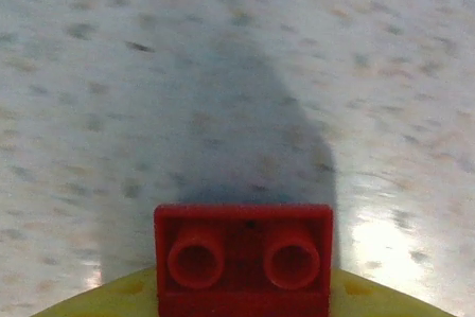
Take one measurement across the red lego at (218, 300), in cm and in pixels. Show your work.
Actual span ~ 3.0 cm
Edge pixels: (158, 300), (328, 300)
Span in the image = 328 - 158 = 170 px
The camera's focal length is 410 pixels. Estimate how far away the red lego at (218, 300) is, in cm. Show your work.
Depth = focal length * actual span / span in the image = 410 * 3.0 / 170 = 7.2 cm
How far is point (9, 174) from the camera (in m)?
0.087
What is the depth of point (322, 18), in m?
0.083
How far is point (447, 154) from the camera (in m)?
0.091
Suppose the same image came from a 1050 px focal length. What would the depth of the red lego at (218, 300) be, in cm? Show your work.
Depth = focal length * actual span / span in the image = 1050 * 3.0 / 170 = 18.5 cm
